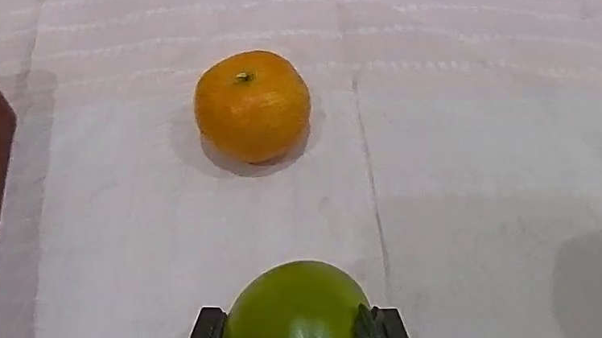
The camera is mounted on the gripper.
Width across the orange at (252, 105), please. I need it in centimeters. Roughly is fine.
4 cm

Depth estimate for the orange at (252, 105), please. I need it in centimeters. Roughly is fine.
16 cm

